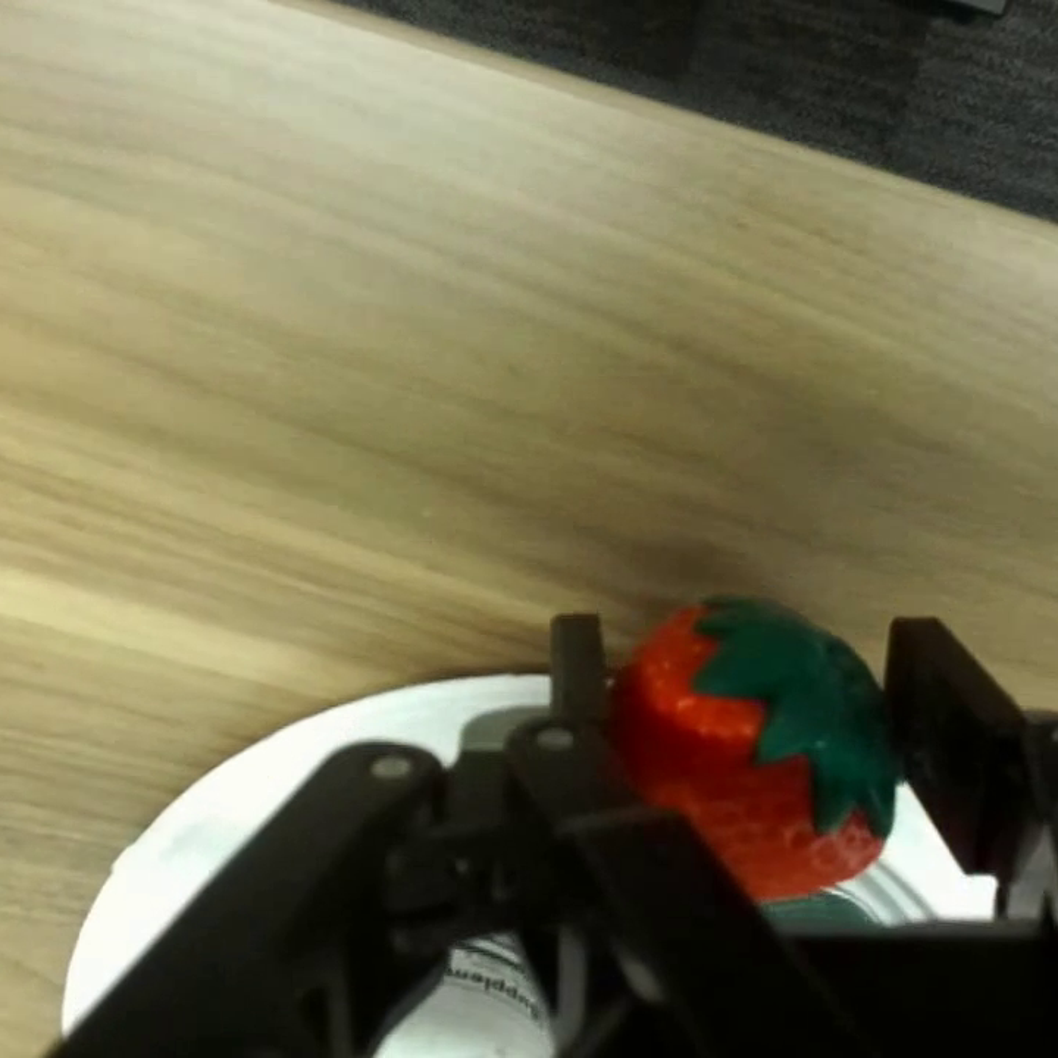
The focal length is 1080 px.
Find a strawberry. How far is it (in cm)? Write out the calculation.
Position in the image: (756, 757)
Endpoints: (651, 634), (882, 847)
Span in the image = √((882 - 651)² + (847 - 634)²) = 314 px
True span ≈ 4.4 cm
Distance from the camera = focal length · true span / span in the image = 1080 · 4.4 / 314 = 15.1 cm
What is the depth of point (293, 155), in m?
0.191
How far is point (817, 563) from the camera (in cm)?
21.3
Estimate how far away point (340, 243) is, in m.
0.196
